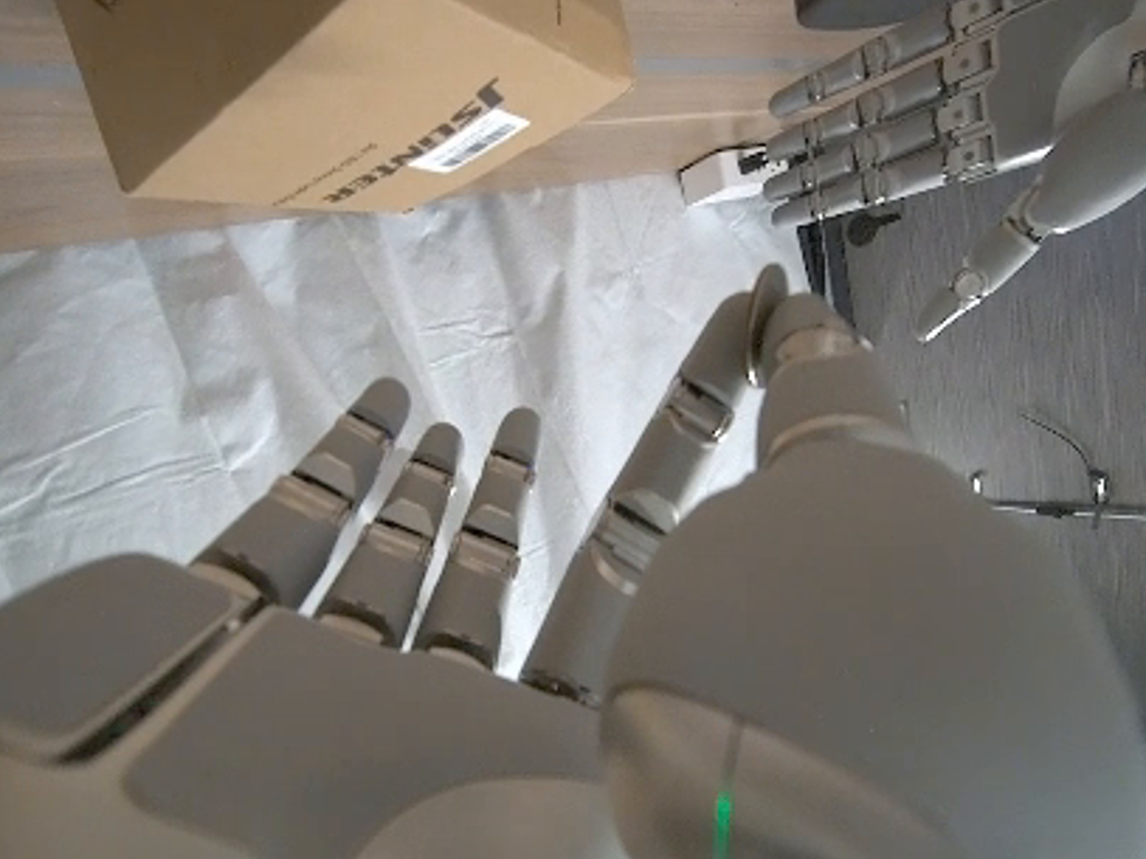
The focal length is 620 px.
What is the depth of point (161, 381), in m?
0.55
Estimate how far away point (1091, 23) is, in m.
0.28
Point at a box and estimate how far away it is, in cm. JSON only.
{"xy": [294, 94], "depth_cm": 19.7}
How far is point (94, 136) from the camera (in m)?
0.36
